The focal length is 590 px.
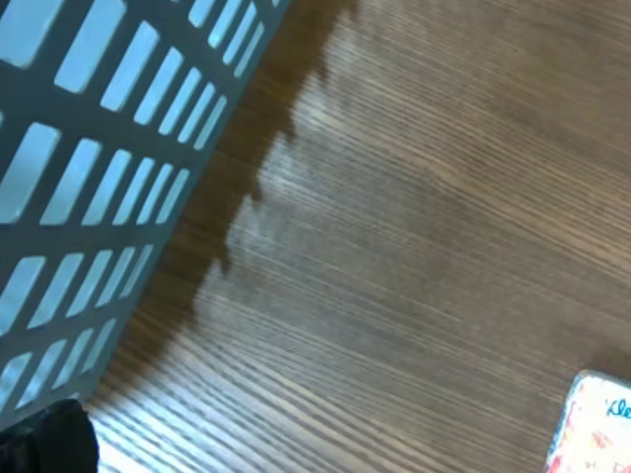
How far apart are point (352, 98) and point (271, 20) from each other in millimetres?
58

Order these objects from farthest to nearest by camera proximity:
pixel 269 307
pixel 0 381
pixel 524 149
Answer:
pixel 269 307
pixel 524 149
pixel 0 381

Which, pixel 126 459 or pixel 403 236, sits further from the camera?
pixel 126 459

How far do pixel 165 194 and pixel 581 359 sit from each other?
0.690 feet

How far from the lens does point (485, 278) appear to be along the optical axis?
0.290 metres

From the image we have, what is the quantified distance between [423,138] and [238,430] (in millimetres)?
177

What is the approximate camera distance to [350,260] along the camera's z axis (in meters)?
0.303

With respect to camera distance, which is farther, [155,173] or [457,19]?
[457,19]

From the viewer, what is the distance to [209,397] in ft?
1.029

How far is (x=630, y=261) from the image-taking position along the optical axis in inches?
10.89

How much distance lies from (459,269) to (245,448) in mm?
142

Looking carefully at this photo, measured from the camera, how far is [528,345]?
28.4cm

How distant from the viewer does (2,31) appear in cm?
12.8

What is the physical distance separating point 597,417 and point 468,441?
0.214ft

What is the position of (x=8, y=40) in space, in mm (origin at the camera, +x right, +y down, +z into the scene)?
(-63, -41, 131)

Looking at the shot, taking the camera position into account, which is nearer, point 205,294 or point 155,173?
point 155,173

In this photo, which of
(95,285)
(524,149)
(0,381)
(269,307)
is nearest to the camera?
(0,381)

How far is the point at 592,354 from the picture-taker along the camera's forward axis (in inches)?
10.96

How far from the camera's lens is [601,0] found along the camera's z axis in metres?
0.285

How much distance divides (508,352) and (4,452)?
246 millimetres

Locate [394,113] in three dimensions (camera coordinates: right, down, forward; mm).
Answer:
(42, -64, 302)

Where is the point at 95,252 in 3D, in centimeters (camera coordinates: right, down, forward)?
(-7.6, 0.6, 21.9)

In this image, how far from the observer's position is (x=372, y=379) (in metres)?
0.298
